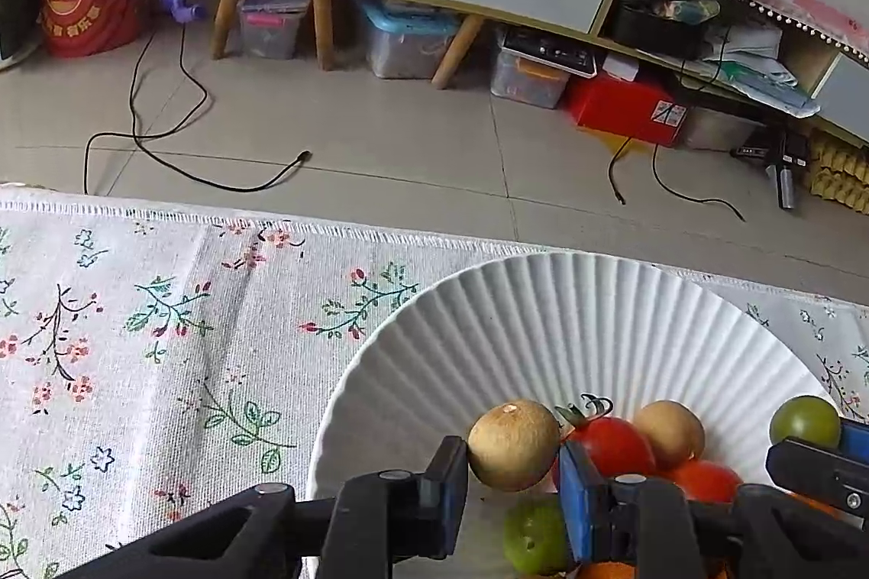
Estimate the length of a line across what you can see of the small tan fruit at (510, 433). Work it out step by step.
Real size ≈ 2.4 cm
Edges: (501, 405), (528, 487)
Apparent size = √((528 − 501)² + (487 − 405)²) = 86 px
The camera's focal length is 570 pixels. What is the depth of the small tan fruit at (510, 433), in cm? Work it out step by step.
Distance from the camera = focal length × real size / apparent size = 570 × 2.4 / 86 = 15.9 cm
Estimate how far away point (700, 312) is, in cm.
23.0
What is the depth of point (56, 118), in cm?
67.5
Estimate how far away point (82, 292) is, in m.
0.185
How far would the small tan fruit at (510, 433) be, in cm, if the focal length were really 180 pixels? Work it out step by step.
Distance from the camera = focal length × real size / apparent size = 180 × 2.4 / 86 = 5.0 cm
